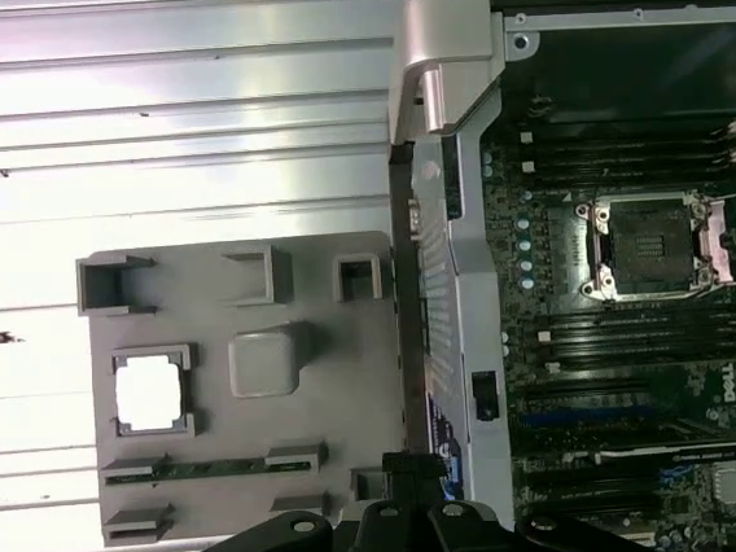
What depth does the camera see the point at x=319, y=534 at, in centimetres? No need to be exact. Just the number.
10
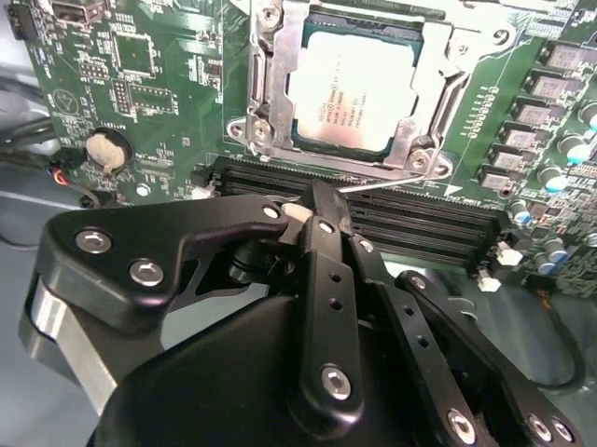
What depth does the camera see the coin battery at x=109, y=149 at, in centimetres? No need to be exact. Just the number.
18
